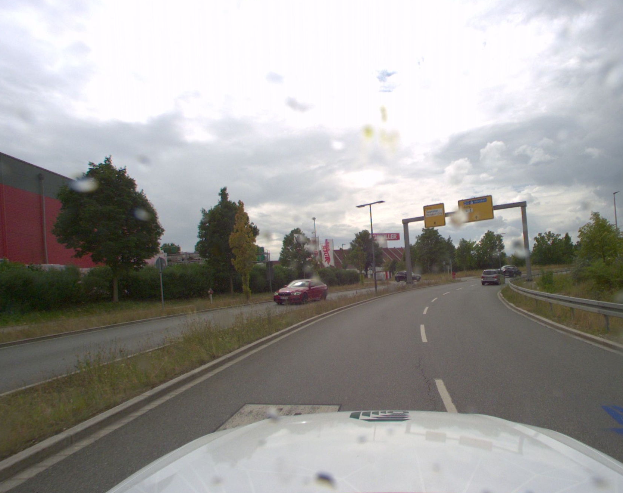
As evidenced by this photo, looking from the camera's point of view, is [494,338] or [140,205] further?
[140,205]

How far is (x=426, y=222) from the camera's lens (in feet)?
108

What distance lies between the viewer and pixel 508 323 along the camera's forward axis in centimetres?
987

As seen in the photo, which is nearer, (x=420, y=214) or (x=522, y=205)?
(x=522, y=205)

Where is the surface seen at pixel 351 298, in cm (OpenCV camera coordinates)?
(233, 287, 1975)

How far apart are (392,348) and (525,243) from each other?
1038 inches

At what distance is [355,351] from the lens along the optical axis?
23.4 ft

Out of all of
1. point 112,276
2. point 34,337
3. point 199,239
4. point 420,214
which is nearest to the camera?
point 34,337

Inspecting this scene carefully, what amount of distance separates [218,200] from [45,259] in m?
14.2

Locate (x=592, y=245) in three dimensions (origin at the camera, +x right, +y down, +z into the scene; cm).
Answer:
(2123, -19, 2411)

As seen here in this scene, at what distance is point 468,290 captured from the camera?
27.5 meters

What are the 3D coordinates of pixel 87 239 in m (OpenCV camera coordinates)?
(-12.85, -0.29, 24.20)

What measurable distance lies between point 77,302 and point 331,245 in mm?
36083

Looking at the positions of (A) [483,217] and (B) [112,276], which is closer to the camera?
(B) [112,276]

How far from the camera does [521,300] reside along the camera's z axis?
15755 millimetres

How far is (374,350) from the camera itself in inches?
281

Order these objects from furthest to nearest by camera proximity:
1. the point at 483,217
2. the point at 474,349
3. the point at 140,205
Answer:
1. the point at 483,217
2. the point at 140,205
3. the point at 474,349

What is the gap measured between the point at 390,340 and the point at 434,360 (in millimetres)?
2071

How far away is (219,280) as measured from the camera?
36.1 meters

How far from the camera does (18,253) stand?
3196 cm

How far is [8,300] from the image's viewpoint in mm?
20146

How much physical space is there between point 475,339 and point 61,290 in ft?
73.5

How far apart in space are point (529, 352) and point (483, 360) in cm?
128
